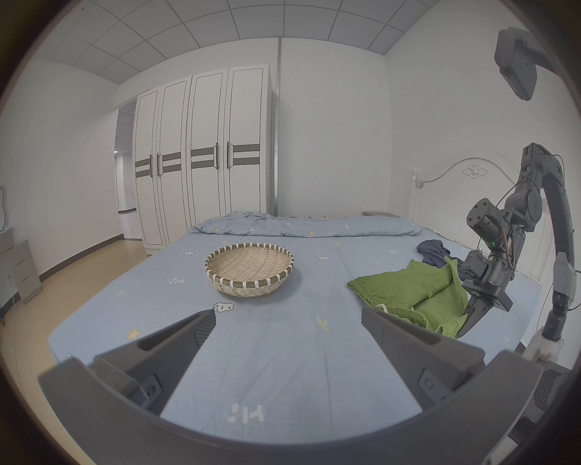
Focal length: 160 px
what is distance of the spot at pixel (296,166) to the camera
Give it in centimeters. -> 182.4
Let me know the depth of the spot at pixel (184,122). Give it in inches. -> 45.3
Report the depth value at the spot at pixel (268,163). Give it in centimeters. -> 154.9
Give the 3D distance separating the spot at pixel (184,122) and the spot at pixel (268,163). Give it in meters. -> 0.967
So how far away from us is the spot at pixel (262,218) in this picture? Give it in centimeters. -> 115.9
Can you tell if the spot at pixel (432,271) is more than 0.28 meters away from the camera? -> yes
